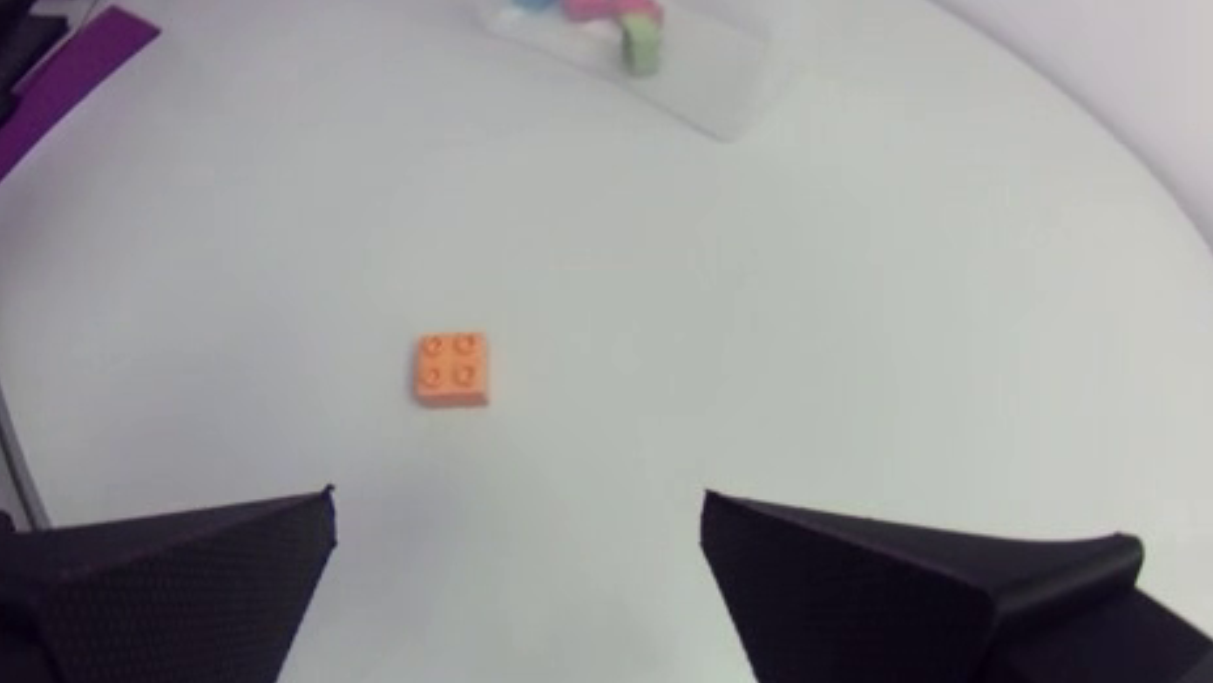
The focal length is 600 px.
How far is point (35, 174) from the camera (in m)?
0.434
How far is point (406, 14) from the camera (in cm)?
45.1
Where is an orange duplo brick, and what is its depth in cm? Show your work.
Position in the image: (453, 354)
Edge pixels: (450, 333), (450, 406)
Size in the image = 406 - 333 = 73 px
Actual size ≈ 3.7 cm
Distance = focal length · actual size / size in the image = 600 · 3.7 / 73 = 30.4 cm
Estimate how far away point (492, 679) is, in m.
0.232
